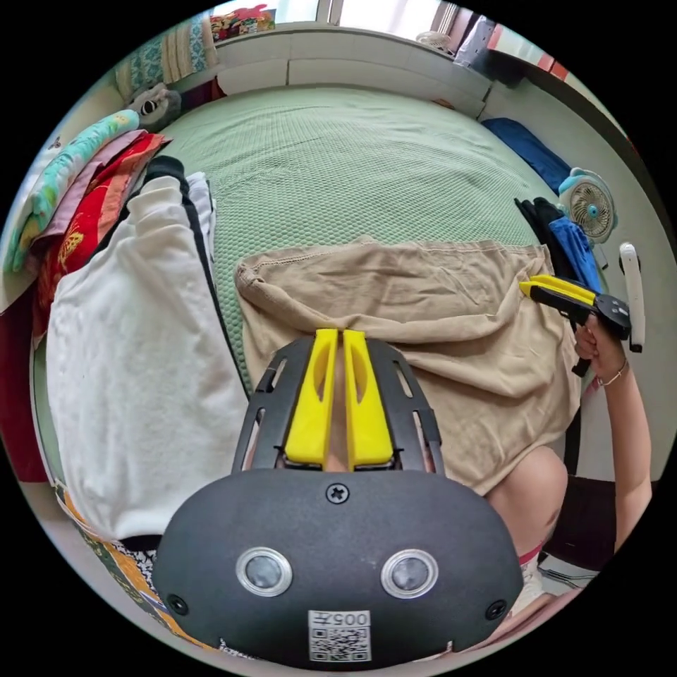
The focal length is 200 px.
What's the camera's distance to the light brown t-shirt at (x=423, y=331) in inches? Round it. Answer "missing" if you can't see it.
8 inches

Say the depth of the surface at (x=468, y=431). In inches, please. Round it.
7 inches

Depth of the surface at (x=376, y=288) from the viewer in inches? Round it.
8 inches

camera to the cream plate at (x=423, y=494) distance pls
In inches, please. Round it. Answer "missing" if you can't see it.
missing

